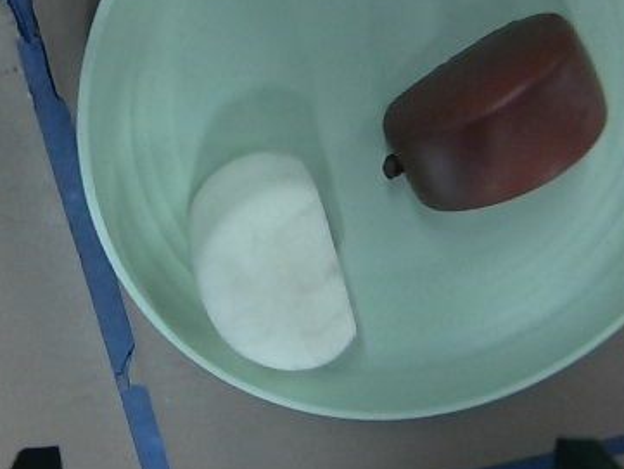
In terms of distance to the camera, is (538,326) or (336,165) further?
(538,326)

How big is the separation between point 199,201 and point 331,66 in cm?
5.8

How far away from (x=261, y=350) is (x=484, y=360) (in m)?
0.09

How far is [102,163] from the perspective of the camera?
22.4 cm

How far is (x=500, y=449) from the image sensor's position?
32.9 centimetres

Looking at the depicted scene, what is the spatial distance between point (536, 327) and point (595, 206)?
46 mm

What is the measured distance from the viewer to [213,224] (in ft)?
0.75

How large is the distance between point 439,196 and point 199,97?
0.08 metres

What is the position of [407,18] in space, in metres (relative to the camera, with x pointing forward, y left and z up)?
(0.241, -0.029, 0.065)

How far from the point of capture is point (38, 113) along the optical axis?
0.772 feet

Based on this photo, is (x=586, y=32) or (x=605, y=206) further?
(x=605, y=206)

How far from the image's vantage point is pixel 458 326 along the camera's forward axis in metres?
0.29

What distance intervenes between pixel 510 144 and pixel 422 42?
0.154 feet

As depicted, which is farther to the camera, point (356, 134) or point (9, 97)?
point (356, 134)

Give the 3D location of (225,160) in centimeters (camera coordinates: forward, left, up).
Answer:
(25.0, 2.7, 2.3)

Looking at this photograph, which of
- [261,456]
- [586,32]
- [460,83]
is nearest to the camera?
[460,83]

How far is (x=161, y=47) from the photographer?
22.6 centimetres

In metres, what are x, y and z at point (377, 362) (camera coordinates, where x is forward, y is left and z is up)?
(0.283, -0.022, -0.044)

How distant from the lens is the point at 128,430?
0.961 feet

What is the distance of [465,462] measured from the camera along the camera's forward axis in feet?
1.08

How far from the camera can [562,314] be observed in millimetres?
284

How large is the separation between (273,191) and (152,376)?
0.321 ft

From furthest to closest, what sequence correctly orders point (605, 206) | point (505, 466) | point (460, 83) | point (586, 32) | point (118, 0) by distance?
1. point (505, 466)
2. point (605, 206)
3. point (586, 32)
4. point (460, 83)
5. point (118, 0)
